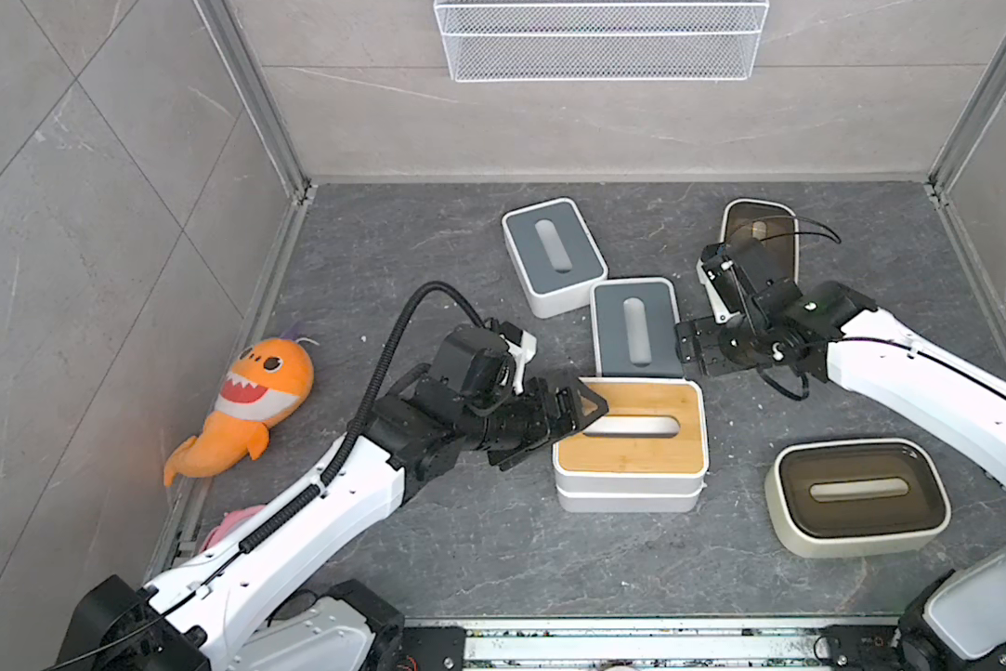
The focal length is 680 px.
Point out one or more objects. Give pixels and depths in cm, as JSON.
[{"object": "brown lid tissue box front", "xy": [824, 501], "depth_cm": 81.3}]
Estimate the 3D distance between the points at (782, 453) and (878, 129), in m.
0.643
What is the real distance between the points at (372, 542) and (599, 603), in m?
0.289
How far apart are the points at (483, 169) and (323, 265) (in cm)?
33.1
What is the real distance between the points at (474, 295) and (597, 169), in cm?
35.1
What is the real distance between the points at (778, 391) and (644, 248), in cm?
45.2
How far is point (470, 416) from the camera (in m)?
0.654
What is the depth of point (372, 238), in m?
1.152
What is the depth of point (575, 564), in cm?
82.1
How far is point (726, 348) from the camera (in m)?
0.749
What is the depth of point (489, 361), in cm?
63.7
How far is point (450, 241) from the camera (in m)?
1.143
